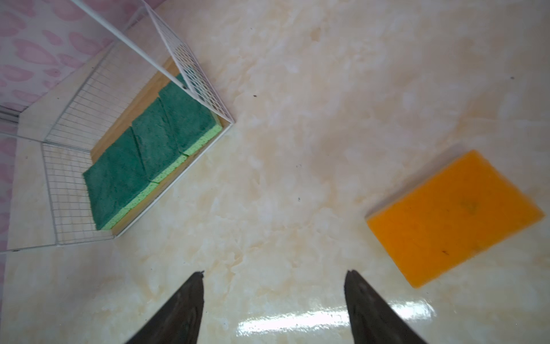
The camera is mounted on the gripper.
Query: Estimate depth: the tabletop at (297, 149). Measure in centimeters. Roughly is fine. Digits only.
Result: 26
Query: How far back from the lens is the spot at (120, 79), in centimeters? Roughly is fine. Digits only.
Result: 42
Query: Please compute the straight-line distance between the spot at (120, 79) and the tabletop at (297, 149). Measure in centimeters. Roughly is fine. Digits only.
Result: 43
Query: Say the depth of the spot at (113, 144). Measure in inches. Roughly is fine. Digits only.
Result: 14
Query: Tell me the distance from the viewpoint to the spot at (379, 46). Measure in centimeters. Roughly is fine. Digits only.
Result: 24
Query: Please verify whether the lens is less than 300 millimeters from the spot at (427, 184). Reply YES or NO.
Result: YES
